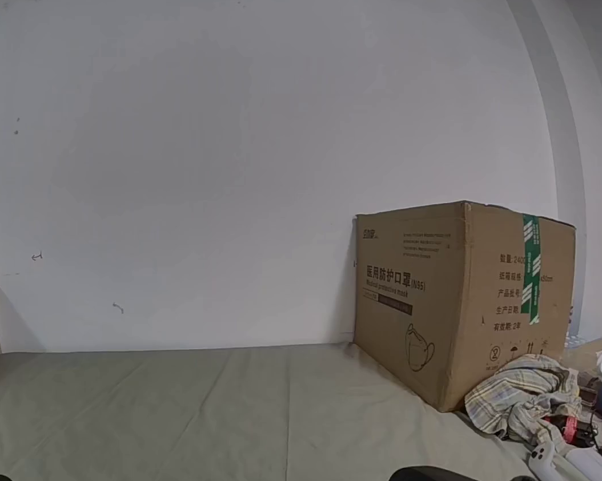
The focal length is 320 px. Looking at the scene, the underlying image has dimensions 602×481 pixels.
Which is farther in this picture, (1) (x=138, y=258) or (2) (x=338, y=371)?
(1) (x=138, y=258)

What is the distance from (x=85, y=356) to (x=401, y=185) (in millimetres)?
1400

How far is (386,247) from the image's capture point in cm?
105.5

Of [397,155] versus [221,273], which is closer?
[221,273]

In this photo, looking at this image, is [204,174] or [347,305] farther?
[347,305]

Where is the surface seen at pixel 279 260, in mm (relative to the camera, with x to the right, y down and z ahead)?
(-79, 73, 1208)

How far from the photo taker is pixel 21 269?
0.94 meters

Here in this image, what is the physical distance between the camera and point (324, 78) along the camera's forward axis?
1.25 meters

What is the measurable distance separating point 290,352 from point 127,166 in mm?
899

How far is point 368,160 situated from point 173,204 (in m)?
0.77

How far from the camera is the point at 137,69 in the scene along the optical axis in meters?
1.07

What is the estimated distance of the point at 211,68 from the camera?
114.4 centimetres

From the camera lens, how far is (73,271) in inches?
39.43

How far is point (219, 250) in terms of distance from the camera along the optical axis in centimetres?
114.9

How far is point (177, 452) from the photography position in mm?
474

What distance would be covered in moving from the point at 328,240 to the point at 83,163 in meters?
0.97

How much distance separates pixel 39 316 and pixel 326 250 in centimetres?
117.4

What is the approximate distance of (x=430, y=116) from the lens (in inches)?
54.27

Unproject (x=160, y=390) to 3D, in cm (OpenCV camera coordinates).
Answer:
(-35.8, 38.8, 72.2)

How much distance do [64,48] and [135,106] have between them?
480mm

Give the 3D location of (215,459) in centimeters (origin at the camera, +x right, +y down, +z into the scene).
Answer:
(-13.4, 38.5, 47.0)
